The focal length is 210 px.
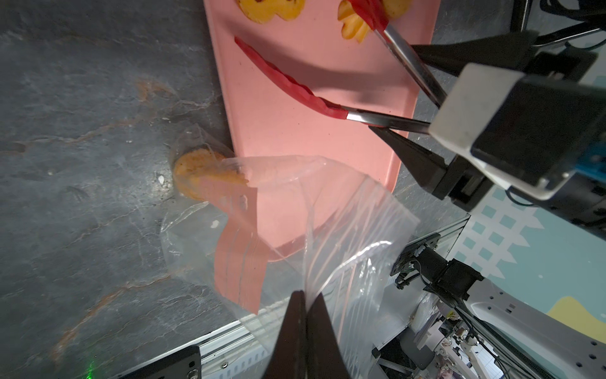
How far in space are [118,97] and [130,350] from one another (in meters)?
0.224

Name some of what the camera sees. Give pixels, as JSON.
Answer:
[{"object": "bag", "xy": [344, 223]}]

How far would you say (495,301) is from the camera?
391 millimetres

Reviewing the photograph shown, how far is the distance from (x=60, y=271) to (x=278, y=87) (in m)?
0.197

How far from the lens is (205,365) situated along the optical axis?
280 millimetres

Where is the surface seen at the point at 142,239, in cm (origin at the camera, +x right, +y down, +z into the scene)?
(-12.8, 4.1, 16.6)

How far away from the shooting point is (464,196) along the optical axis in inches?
6.26

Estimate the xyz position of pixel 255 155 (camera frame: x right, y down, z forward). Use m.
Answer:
(-0.043, -0.023, 0.183)

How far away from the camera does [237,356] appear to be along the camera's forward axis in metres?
0.309

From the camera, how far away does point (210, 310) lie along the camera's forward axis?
24.1cm

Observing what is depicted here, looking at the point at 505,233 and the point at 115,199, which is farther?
the point at 505,233

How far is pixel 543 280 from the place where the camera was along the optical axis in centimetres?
58.7

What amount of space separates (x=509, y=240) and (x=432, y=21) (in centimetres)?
71.5

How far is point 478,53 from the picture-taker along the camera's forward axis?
0.459ft

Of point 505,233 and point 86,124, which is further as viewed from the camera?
point 505,233

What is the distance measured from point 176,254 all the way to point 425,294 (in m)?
0.961

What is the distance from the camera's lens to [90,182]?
134 mm

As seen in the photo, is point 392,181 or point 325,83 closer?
point 325,83
